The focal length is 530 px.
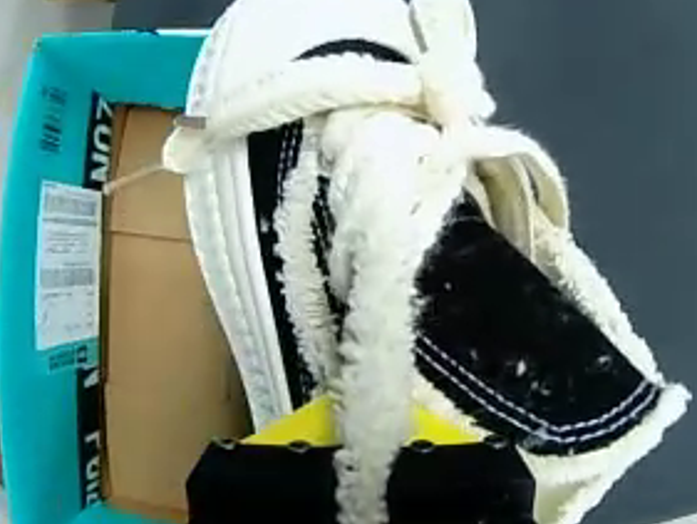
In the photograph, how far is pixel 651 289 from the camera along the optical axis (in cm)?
38.1

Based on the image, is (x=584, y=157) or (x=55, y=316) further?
(x=584, y=157)

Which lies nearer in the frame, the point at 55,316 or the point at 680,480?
the point at 55,316

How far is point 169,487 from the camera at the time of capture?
0.398m

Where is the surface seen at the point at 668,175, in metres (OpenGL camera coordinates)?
(0.270, 0.067, -0.380)

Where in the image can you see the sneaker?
(410, 244)

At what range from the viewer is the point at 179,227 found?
0.400m

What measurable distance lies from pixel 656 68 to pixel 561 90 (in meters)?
0.100

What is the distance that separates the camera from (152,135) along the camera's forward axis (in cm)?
40.0

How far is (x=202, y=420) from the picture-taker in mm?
398

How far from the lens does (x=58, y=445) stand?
0.316 m

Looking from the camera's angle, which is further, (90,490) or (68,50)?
(90,490)

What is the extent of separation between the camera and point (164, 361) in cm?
40.0

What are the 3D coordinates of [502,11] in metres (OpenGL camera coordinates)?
(0.128, 0.207, -0.387)

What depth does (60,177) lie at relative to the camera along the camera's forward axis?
1.018ft

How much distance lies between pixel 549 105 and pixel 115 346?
15.98 inches

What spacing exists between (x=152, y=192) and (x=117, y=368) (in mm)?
150

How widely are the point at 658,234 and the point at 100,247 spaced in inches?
17.52

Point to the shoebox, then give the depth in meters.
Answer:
(53, 338), 0.313 meters
